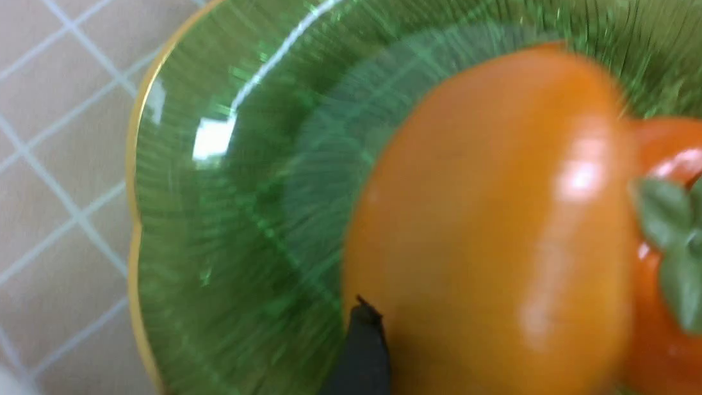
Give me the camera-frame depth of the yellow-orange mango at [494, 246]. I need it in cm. 10.2 cm
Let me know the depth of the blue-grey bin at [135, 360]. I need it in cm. Not in this picture
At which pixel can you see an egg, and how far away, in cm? Can't see any egg
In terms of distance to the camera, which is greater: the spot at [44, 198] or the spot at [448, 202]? The spot at [44, 198]
